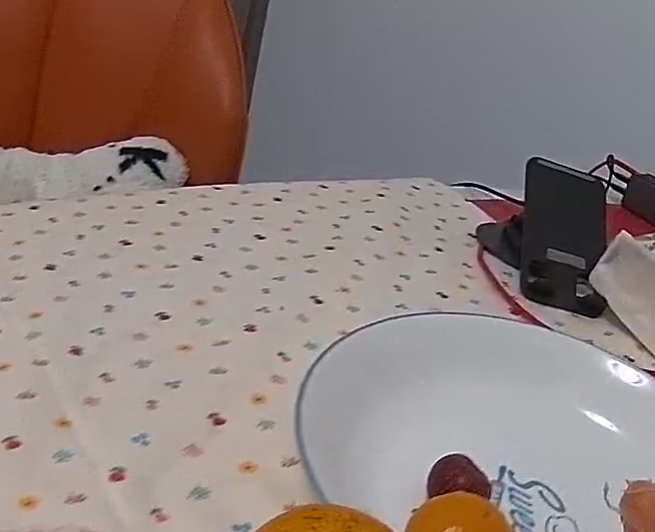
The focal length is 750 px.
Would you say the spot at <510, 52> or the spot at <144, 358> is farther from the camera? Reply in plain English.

In this photo, of the spot at <510, 52> and the spot at <144, 358>, the more distant one is the spot at <510, 52>.

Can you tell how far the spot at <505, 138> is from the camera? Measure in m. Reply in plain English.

The spot at <505, 138> is at a depth of 1.237 metres.

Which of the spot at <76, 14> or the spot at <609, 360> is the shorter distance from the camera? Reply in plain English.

Between the spot at <76, 14> and the spot at <609, 360>, the one closer to the camera is the spot at <609, 360>.

